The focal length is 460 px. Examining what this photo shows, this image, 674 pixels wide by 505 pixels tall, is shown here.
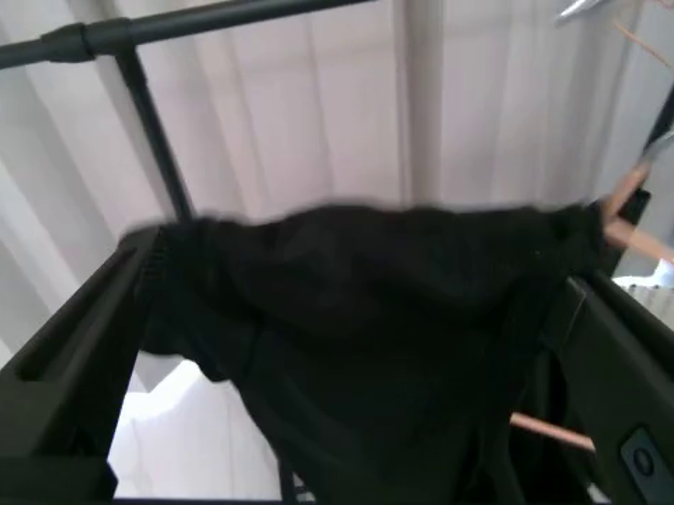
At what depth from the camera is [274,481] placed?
118.7cm

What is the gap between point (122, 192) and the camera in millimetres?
1171

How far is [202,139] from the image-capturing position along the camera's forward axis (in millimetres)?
1114

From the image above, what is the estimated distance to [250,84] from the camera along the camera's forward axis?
40.13 inches

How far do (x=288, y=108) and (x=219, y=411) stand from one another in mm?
882

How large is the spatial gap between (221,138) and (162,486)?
930 mm

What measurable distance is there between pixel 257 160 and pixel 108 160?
36.7cm

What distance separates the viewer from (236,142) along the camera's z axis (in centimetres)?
113.3

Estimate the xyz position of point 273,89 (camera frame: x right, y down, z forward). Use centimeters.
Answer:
(-14.5, -37.1, 103.8)

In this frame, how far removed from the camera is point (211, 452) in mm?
1255

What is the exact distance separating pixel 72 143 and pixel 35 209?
8.88 inches

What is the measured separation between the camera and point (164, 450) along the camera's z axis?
4.127 ft

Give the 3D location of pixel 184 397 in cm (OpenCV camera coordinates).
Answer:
(-46.4, 44.4, 136.9)

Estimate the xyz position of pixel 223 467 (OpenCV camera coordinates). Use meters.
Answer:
(-0.306, 0.586, 1.224)

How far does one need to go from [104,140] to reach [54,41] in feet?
2.362

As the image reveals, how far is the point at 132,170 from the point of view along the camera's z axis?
45.32 inches

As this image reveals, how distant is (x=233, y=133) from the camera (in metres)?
1.116

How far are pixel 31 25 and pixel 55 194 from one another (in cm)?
40.8
